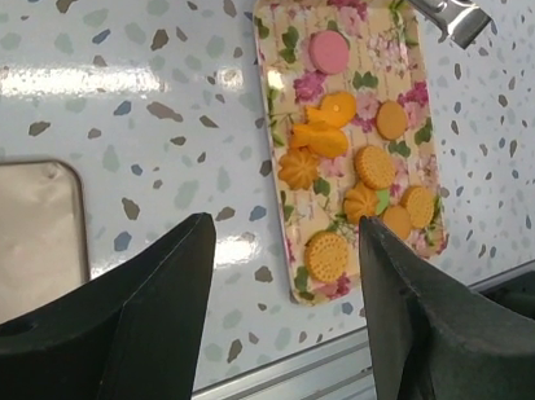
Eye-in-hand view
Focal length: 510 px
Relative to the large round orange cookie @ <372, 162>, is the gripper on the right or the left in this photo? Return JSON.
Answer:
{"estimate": "left"}
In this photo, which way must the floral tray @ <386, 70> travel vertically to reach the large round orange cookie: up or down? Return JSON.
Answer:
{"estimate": "down"}
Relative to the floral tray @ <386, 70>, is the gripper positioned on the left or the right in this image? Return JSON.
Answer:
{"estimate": "left"}
